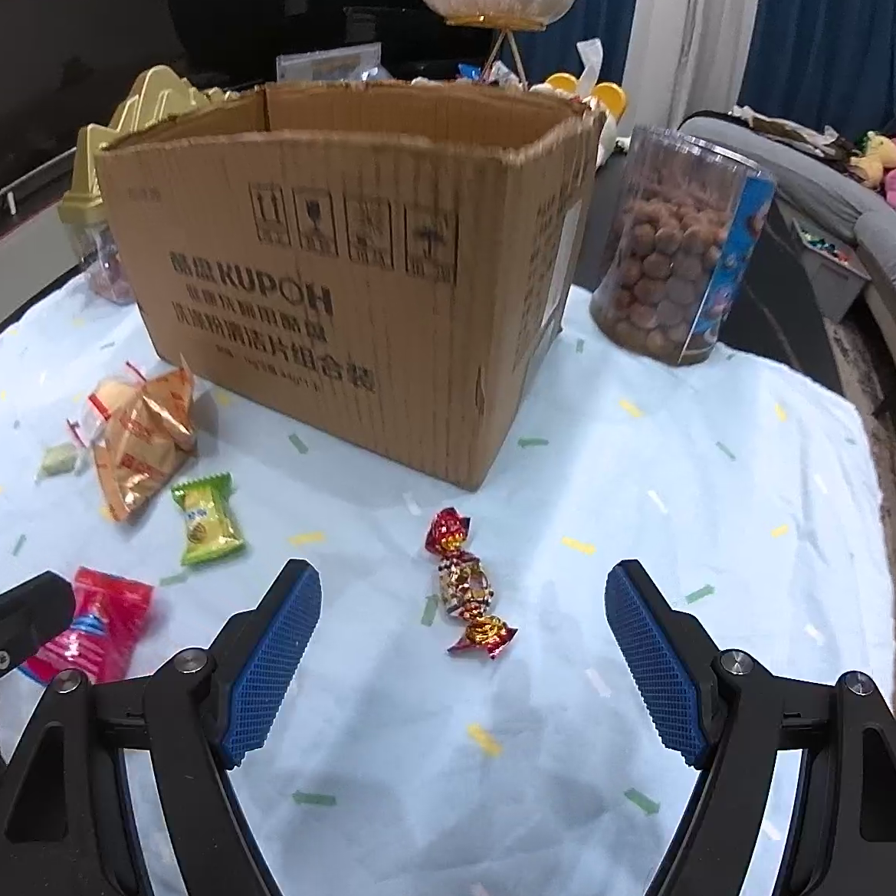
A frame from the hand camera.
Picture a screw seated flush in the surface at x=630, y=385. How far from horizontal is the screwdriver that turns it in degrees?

90°

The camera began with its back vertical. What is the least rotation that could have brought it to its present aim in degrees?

50°

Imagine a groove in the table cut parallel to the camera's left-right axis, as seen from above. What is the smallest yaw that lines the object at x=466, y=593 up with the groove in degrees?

70°

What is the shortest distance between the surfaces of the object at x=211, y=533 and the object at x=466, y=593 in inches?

3.2 in

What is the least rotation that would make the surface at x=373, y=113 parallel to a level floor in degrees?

87°

